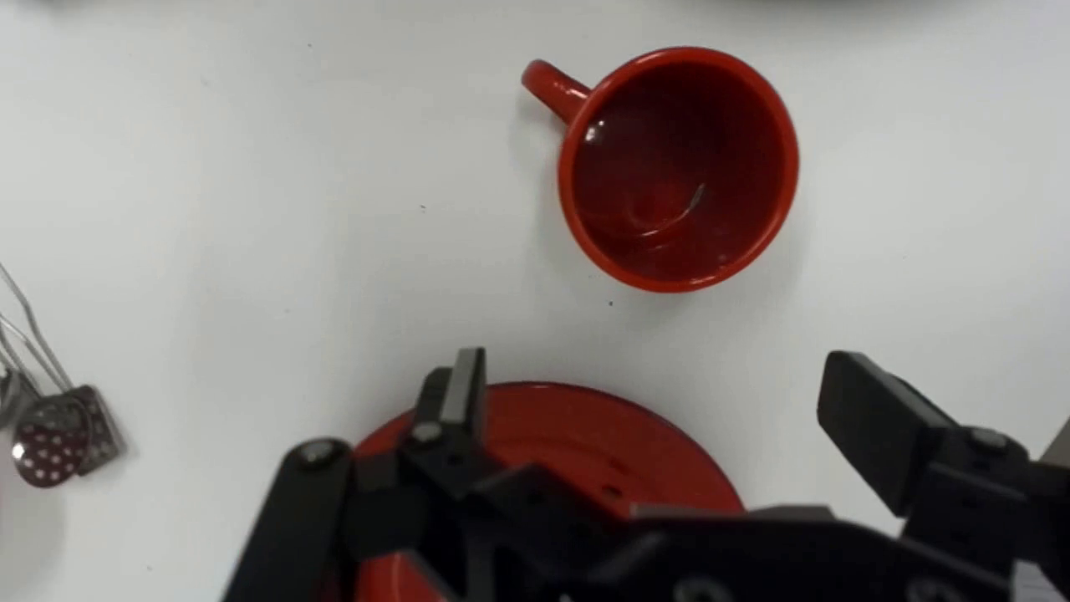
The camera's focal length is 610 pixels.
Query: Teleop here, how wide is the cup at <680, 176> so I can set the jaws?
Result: Probably around 0.090 metres.
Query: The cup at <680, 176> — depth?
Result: I'd say 0.306 metres.
